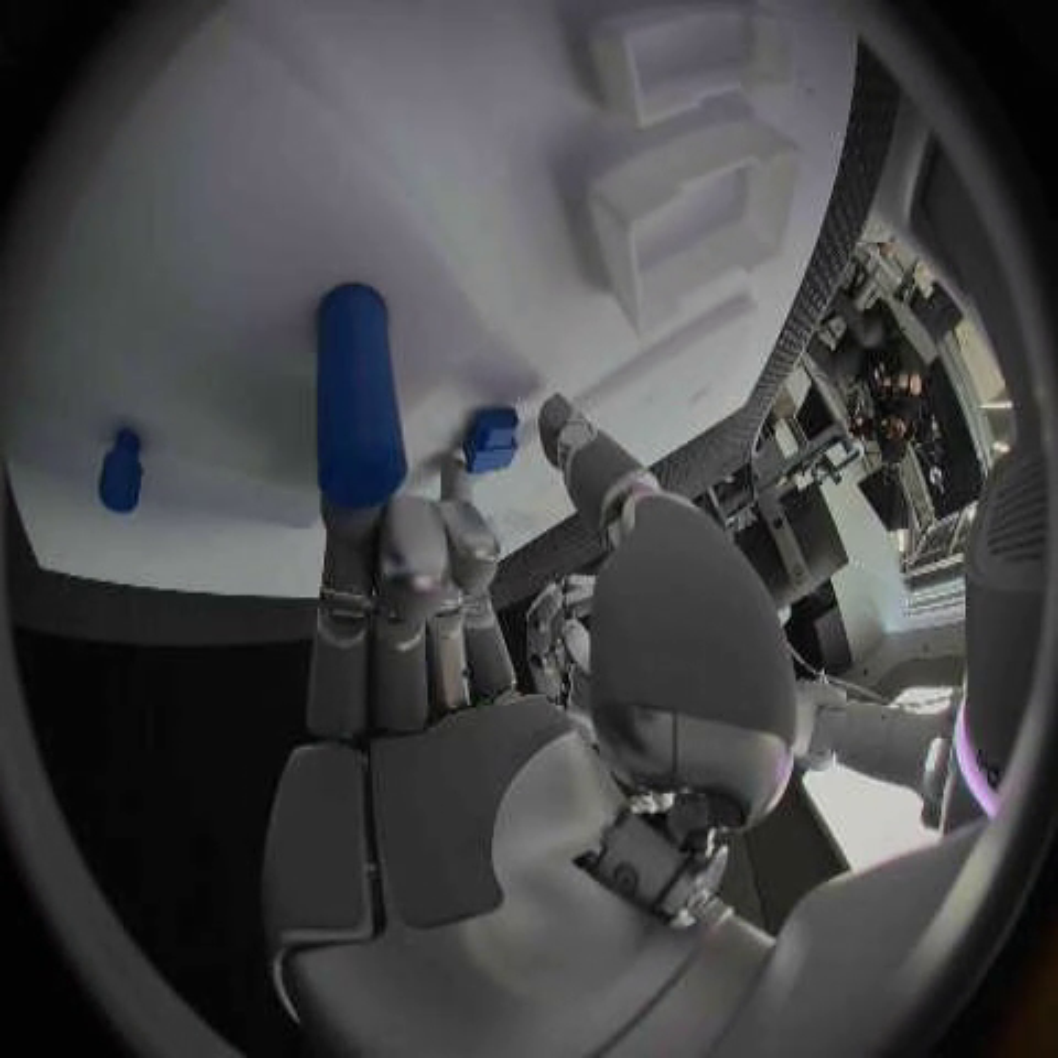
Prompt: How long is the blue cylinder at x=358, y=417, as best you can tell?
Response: roughly 3.9 cm

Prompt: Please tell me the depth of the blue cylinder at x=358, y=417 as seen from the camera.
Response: roughly 4.2 cm

